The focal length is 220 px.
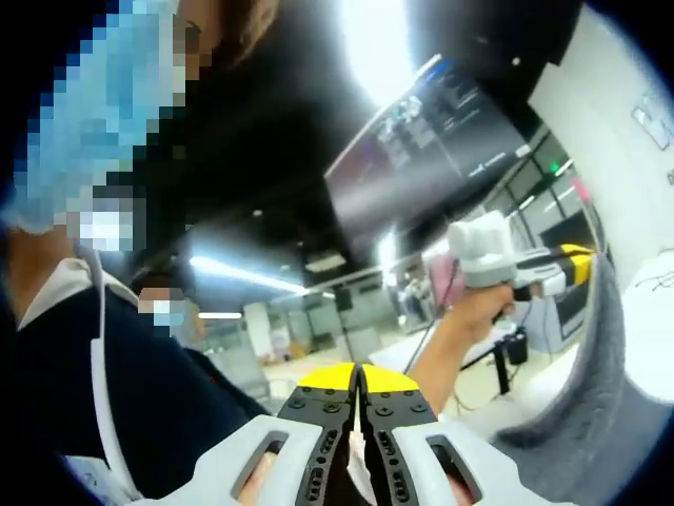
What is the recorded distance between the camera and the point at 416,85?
1.384 ft

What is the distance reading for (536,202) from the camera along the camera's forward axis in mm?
2788

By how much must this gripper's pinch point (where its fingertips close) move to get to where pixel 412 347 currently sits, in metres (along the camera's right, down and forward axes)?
(0.149, 0.167, 0.416)

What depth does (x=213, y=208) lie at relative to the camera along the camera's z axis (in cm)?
237.0

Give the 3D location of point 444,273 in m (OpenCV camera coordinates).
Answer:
(0.256, 0.029, 0.573)

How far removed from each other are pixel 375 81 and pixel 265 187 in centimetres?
172.1

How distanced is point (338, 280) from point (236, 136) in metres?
4.027

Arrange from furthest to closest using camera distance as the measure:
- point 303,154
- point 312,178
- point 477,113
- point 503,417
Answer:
point 312,178 → point 303,154 → point 477,113 → point 503,417

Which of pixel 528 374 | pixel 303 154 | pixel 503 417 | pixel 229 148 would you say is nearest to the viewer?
pixel 503 417

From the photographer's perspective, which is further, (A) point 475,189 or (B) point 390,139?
(B) point 390,139

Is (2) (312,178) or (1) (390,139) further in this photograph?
(2) (312,178)

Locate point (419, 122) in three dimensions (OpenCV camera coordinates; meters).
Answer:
(0.168, -0.343, 0.452)

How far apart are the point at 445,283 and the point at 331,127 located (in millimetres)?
2092

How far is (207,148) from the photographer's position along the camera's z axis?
1.656 m

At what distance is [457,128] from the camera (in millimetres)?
383

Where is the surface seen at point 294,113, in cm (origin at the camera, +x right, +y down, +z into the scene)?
(-53.6, -140.6, 171.0)

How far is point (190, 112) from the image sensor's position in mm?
1217

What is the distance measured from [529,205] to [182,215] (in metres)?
5.462

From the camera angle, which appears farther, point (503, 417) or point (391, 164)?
point (391, 164)

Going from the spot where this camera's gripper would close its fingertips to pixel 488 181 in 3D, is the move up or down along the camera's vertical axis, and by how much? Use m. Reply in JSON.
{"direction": "up", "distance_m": 0.222}

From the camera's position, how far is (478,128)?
34.5cm

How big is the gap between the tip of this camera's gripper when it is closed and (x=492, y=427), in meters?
0.320

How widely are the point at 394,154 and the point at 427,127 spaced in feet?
0.402

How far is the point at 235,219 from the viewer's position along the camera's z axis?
2.721 metres

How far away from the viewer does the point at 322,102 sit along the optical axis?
169.2 cm

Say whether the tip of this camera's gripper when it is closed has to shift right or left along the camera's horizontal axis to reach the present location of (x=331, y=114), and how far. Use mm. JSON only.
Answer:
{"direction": "left", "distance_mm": 210}

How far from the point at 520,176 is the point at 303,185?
3730mm
